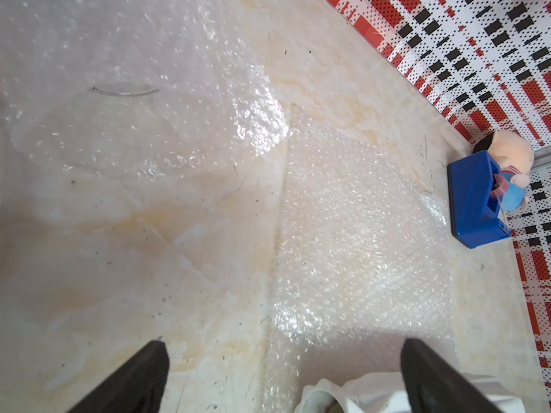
[INFO] nearest to cam (the spot at pixel (438, 13)|the spot at pixel (226, 93)): the spot at pixel (226, 93)
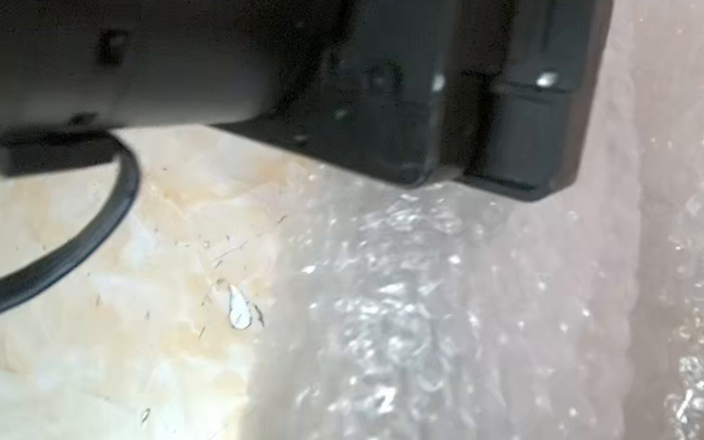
[INFO] nearest to cam (the spot at pixel (156, 229)|the spot at pixel (564, 61)): the spot at pixel (564, 61)
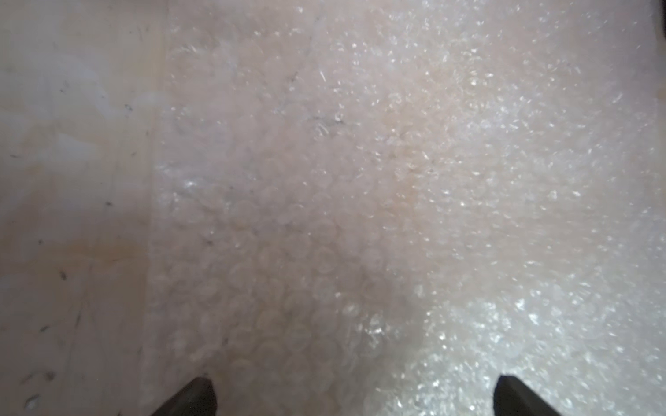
[INFO] nearest to cam (the spot at pixel (482, 356)|the spot at pixel (173, 222)): the spot at pixel (173, 222)
